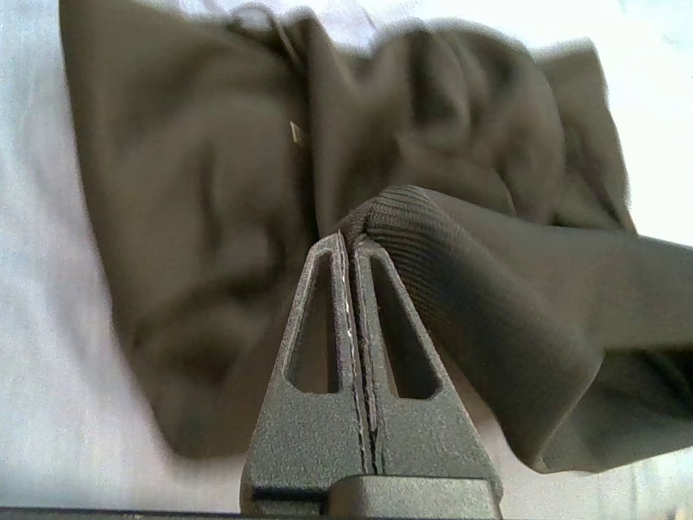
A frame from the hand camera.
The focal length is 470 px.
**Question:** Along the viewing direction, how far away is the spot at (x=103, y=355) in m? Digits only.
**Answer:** 0.291

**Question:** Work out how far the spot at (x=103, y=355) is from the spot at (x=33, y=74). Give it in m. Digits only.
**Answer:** 0.183

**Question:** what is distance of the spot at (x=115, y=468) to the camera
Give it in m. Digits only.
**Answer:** 0.272

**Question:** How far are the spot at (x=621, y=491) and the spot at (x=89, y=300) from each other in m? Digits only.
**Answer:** 0.410

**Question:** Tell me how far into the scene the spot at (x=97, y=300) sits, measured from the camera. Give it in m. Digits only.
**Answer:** 0.296

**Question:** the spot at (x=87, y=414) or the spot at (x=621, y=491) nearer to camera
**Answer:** spot at (x=87, y=414)

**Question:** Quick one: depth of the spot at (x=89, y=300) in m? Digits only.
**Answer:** 0.295

